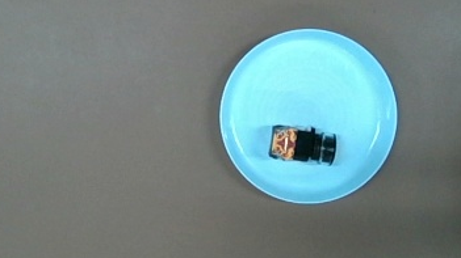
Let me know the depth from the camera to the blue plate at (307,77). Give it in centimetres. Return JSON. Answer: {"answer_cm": 54.8}
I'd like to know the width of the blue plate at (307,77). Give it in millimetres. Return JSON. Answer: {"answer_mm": 185}
